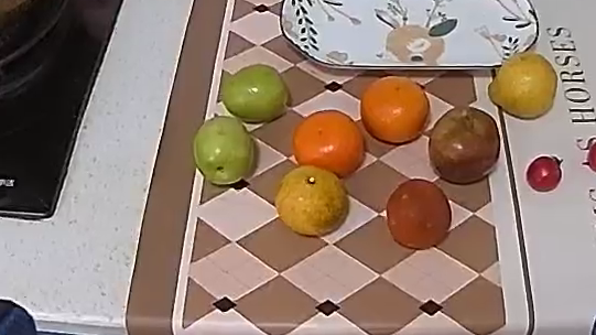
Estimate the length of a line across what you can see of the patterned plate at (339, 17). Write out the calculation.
Actual size ≈ 28.2 cm
Edges: (280, 18), (537, 18)
Size in pixels = 537 - 280 = 257 px
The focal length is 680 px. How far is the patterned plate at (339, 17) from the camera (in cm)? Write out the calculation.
Depth = focal length × actual size / size in pixels = 680 × 28.2 / 257 = 74.6 cm
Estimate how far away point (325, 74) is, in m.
0.696
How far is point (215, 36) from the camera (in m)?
0.738
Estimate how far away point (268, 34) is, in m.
0.738
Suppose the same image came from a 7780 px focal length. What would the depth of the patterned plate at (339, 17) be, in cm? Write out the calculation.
Depth = focal length × actual size / size in pixels = 7780 × 28.2 / 257 = 853.7 cm
